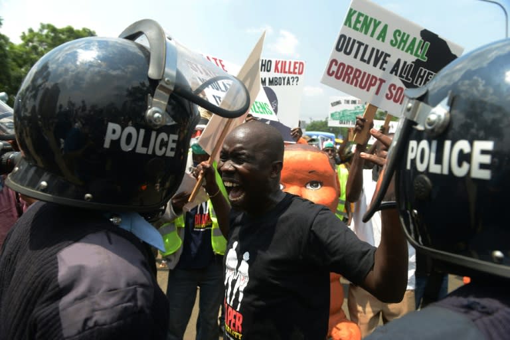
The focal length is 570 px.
The distance from the camera to the helmet visor at x=188, y=74 is 37.0 in.
Side to side, the width of the black riot helmet at x=114, y=119 is about 11.4 in.
